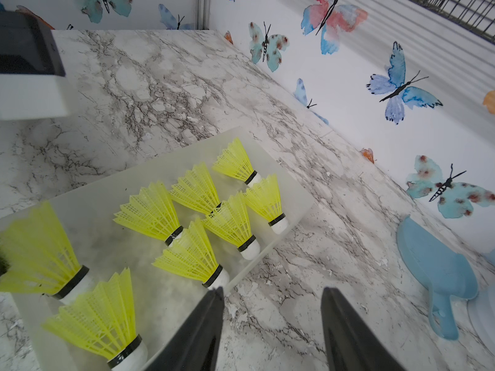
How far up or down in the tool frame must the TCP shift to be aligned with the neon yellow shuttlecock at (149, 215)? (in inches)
Down 1.1 inches.
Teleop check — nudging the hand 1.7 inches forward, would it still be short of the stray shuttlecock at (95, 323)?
Nope.
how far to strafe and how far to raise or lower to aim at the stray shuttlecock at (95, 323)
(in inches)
Left 5.0 inches, down 2.6 inches.
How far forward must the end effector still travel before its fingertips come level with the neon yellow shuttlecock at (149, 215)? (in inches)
4.1 inches.
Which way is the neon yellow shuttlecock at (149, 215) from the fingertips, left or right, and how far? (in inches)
Left 4.5 inches.
